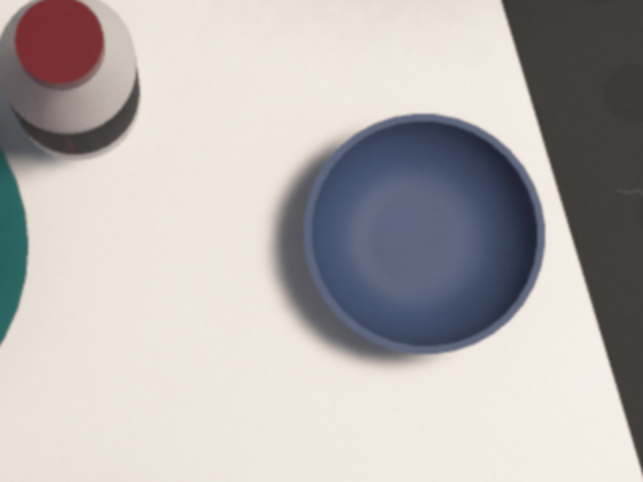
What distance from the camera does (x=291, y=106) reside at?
80.7 cm

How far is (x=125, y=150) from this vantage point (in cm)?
80.1

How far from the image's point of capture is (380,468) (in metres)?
0.795

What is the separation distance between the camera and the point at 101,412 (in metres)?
0.790

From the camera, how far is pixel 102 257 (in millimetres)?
797

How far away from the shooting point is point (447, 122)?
78.3 centimetres

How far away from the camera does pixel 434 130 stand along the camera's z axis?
789 millimetres
